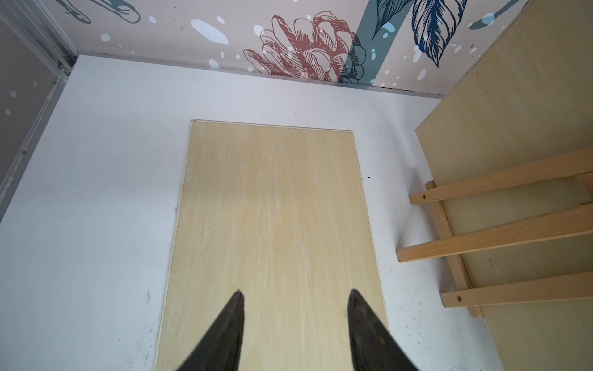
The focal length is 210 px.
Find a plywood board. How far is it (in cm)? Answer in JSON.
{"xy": [272, 236], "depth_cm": 30.4}
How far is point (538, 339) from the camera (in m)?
0.222
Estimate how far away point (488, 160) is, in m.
0.256
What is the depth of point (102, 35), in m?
0.378
